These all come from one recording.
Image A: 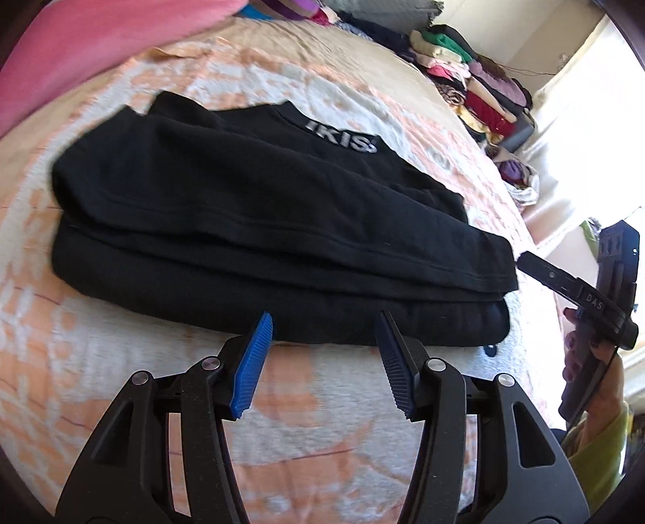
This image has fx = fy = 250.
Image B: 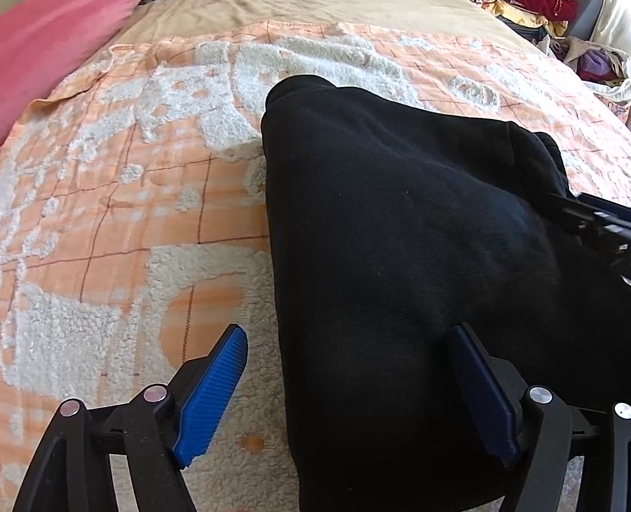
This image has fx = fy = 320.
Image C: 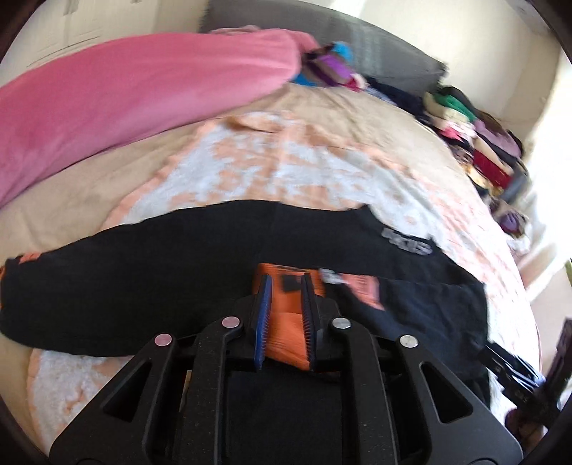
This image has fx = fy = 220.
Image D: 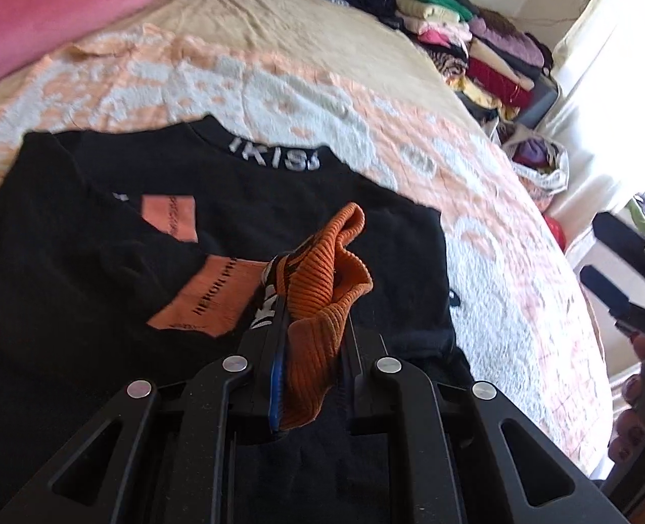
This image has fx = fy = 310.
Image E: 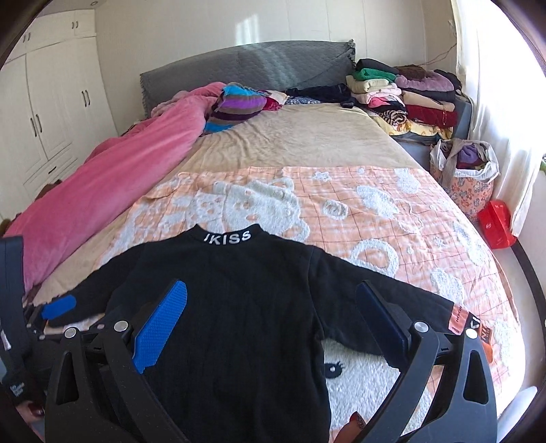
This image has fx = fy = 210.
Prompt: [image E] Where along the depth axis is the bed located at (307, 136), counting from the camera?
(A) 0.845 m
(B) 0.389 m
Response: (A) 0.845 m

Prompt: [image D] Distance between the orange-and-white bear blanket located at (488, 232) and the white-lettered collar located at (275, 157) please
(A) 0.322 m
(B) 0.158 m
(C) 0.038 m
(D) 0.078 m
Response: (A) 0.322 m

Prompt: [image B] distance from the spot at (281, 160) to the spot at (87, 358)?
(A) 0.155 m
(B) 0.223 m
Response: (A) 0.155 m

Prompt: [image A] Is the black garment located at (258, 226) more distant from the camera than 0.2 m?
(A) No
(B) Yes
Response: (A) No

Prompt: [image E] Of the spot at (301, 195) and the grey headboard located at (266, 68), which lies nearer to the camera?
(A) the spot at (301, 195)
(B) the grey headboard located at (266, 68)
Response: (A) the spot at (301, 195)

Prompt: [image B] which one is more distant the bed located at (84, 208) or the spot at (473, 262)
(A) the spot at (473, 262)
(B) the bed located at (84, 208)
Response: (B) the bed located at (84, 208)

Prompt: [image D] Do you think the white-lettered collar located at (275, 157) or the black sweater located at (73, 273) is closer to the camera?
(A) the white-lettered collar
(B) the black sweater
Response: (B) the black sweater

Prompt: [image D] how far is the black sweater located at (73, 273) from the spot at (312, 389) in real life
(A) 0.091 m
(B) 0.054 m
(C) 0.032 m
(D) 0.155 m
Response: (D) 0.155 m

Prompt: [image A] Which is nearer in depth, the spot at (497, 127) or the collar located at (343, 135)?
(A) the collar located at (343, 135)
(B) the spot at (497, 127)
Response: (A) the collar located at (343, 135)

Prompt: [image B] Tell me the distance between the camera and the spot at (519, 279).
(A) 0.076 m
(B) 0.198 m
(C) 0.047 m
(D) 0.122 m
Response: (D) 0.122 m

